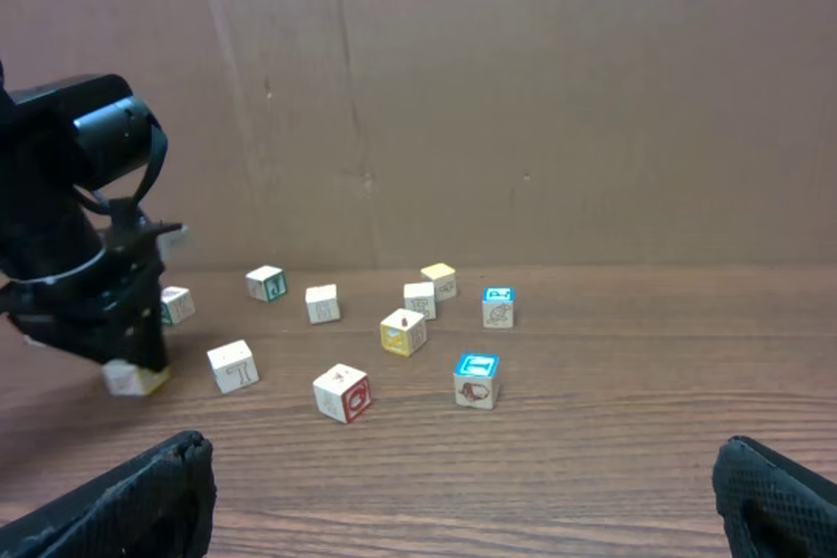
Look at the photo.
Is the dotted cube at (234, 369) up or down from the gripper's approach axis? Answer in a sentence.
For pointing at the dotted cube at (234, 369), the required vertical shift in the end effector's frame is down.

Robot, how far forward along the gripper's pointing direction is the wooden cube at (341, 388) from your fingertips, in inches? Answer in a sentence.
The approach-axis offset between the TCP and the wooden cube at (341, 388) is 9.3 inches.

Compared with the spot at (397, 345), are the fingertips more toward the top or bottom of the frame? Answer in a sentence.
The fingertips are closer to the bottom edge than the spot at (397, 345).

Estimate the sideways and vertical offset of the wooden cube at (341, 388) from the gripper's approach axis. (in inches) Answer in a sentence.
To line the gripper up with the wooden cube at (341, 388) in its own frame, it should move 4.0 inches to the left and 6.3 inches down.

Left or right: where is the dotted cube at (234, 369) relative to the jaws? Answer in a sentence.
In this image, the dotted cube at (234, 369) sits on the gripper's left.

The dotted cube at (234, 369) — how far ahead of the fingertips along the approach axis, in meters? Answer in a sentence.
Along where the gripper points, the separation between its tips and the dotted cube at (234, 369) is 0.280 meters.

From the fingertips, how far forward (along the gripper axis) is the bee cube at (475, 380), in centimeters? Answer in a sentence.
Measured along the approach axis, the fingertips are short of the bee cube at (475, 380) by 24.5 centimeters.

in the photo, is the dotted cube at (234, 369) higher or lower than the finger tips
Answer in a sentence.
The dotted cube at (234, 369) is higher in the photo.

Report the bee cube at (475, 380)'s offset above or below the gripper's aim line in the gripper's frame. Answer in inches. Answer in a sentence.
The up/down move of the end effector in its own frame that lines it up with the bee cube at (475, 380) is 6.3 inches down.

